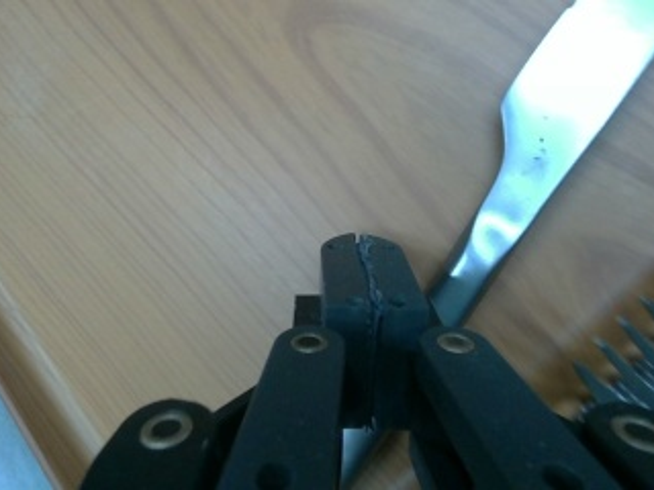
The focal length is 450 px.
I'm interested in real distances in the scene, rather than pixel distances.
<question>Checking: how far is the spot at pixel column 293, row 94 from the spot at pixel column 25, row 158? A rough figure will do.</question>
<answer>101 mm</answer>
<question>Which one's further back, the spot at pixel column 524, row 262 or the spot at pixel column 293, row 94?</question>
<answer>the spot at pixel column 293, row 94</answer>
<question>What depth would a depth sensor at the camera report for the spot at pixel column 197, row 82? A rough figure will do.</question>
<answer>133 mm</answer>
